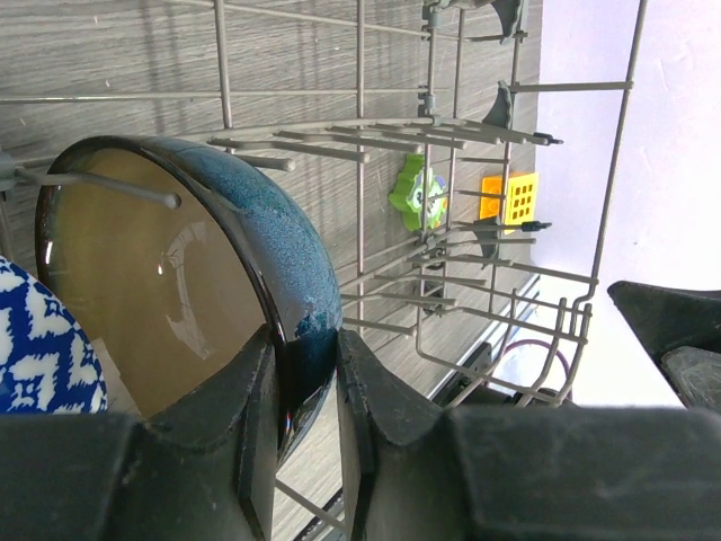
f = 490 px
Input: Say the depth of pixel column 77, row 161. In centimeters, please.
Output: That's 15.3 cm.
Input: Which of these two is further from the camera: pixel column 373, row 187, pixel column 555, row 154?
Output: Pixel column 555, row 154 is further away.
Input: How much distance lies between pixel column 188, row 369 and pixel column 477, row 34, point to point in centimeters?
Output: Straight line: 45.5 cm.
Input: Along the viewing direction, how far away is pixel column 188, row 369 in centimeters?
Output: Around 18.2 cm.
